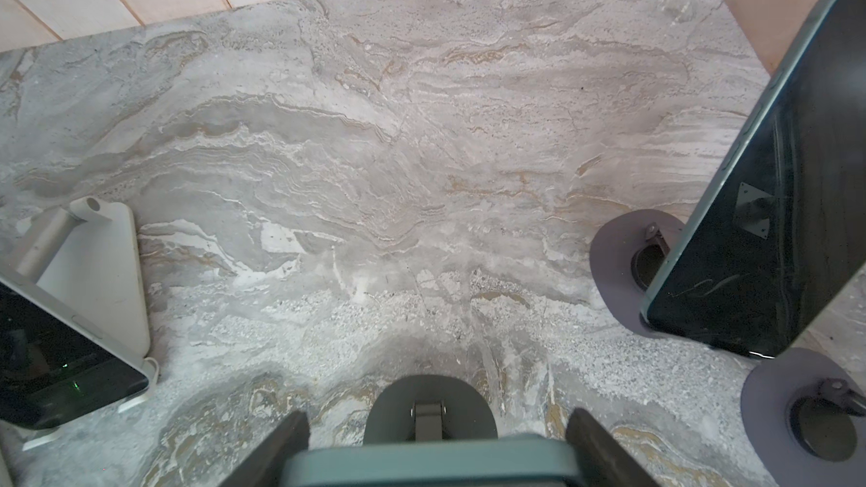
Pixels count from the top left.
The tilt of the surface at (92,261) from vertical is 83 degrees.
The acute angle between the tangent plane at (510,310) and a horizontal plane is 0 degrees.
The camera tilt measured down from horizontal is 74 degrees.
